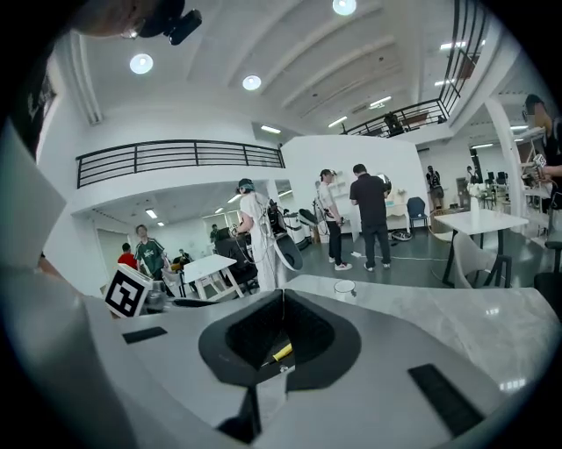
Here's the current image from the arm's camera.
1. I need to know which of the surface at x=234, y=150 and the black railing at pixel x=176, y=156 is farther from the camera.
The surface at x=234, y=150.
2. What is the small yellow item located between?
The small yellow item is between the black jaws of your gripper.
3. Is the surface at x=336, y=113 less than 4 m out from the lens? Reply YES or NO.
NO.
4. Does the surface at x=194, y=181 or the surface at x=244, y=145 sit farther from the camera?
The surface at x=244, y=145.
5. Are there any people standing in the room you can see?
Yes, several people are standing in the room.
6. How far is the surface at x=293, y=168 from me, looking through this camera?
About 6.58 m.
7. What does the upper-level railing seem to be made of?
Dark-painted metal
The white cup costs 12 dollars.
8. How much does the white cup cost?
12 dollars
